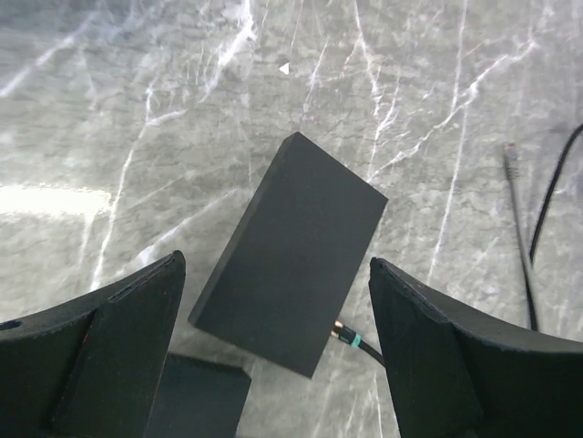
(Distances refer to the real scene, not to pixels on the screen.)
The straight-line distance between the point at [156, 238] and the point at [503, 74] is 43 centimetres.
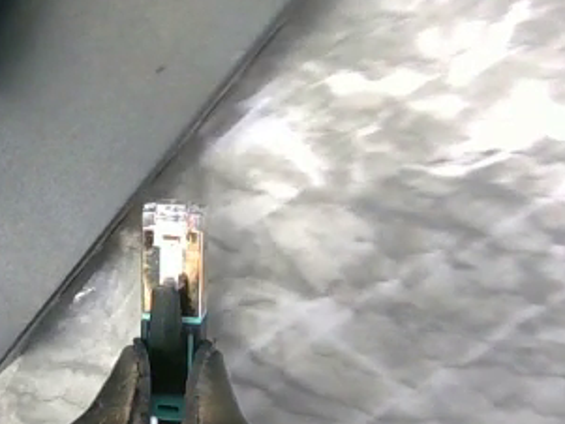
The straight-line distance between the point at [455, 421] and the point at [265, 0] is 10 centimetres.
